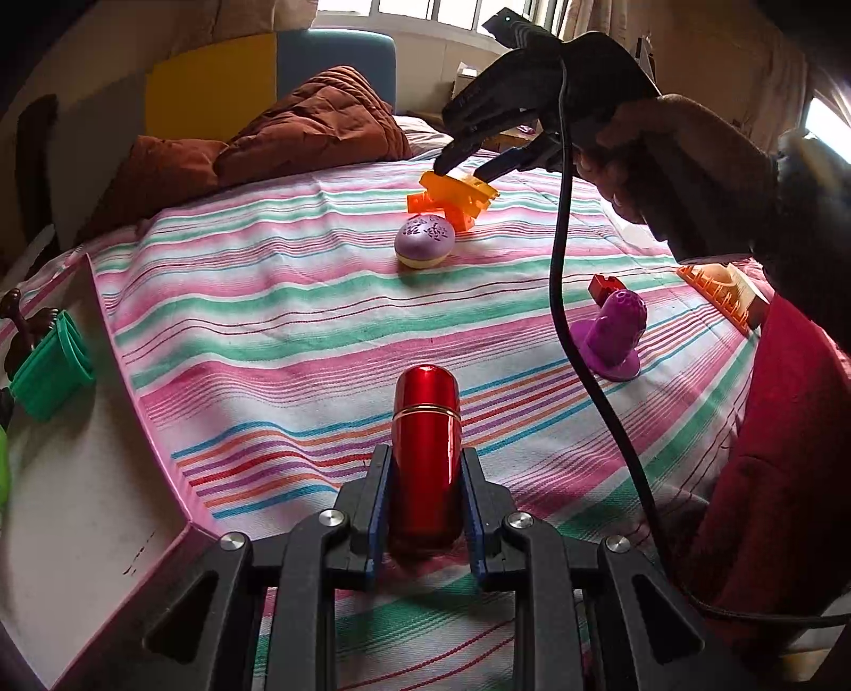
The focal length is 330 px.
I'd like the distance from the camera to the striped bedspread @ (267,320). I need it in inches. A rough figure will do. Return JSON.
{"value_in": 7}

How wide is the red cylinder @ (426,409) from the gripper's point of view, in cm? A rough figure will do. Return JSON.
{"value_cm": 2}

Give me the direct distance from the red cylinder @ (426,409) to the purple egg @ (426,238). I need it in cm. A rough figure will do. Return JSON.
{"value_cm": 14}

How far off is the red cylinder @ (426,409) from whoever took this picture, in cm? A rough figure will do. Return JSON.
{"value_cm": 12}

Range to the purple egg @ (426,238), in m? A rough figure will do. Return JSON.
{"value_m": 0.21}

